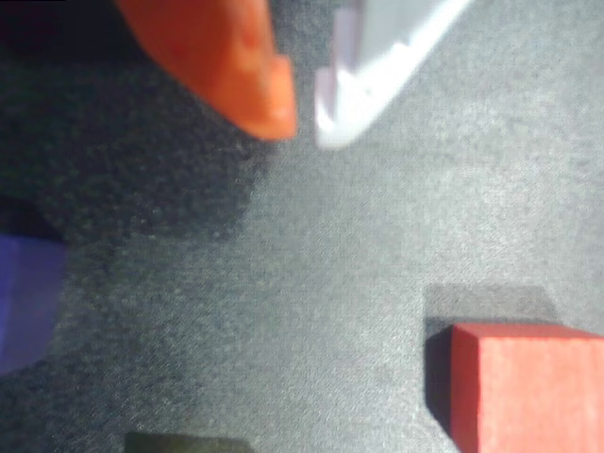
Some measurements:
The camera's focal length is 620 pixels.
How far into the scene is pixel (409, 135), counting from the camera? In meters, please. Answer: 0.145 m
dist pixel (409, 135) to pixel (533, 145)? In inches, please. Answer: 1.2 in
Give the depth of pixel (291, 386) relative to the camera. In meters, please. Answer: 0.139 m
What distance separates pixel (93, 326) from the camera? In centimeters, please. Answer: 14.0 cm
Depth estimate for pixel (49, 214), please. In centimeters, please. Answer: 14.3 cm
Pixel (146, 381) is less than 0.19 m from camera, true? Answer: yes
